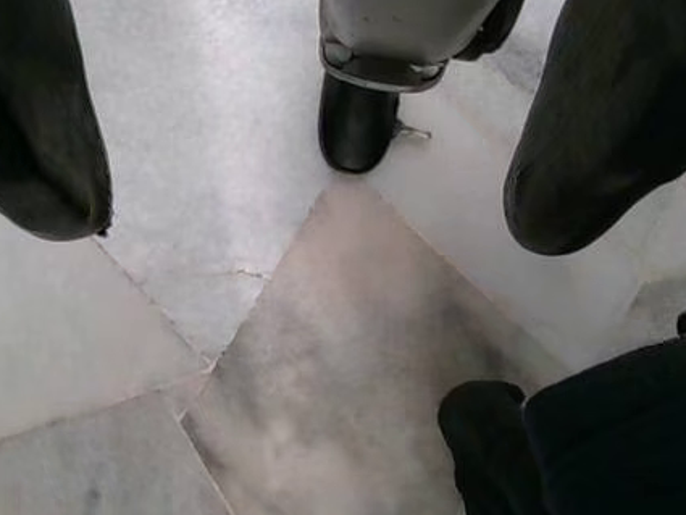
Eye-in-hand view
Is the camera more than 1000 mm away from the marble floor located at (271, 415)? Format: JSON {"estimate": false}
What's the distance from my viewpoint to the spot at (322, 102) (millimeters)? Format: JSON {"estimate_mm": 587}
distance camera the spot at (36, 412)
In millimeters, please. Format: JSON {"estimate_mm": 606}
